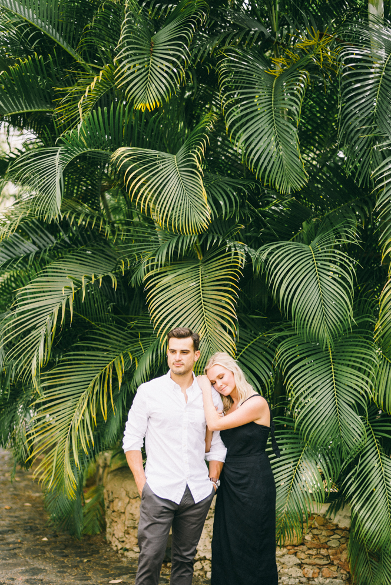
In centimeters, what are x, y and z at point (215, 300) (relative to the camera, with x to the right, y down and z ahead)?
(14, 5, 410)

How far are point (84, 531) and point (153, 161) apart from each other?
11.4ft

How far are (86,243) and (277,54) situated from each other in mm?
2306

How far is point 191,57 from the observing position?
4517mm

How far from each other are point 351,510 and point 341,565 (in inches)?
19.6

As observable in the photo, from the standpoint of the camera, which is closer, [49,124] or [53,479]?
[53,479]

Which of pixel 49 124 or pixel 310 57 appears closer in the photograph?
pixel 310 57

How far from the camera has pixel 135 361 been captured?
468cm

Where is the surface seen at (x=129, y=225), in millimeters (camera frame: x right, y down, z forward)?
(-595, -607, 5394)

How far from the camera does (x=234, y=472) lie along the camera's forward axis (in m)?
3.36

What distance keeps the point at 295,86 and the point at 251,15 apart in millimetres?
1399

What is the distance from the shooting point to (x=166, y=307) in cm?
414

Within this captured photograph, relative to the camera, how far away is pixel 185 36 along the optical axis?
441cm

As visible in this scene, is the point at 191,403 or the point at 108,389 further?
the point at 108,389

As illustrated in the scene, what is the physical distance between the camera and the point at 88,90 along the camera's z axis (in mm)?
4284

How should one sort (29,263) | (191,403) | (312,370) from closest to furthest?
(191,403) < (312,370) < (29,263)

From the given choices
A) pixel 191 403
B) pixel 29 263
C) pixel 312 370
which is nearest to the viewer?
pixel 191 403

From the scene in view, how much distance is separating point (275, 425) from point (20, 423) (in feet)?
7.13

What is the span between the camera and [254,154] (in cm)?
423

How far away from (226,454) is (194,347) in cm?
68

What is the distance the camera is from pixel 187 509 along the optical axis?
3.26 meters

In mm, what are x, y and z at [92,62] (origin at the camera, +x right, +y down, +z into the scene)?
(-880, -1961, 5137)

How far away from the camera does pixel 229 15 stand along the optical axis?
196 inches
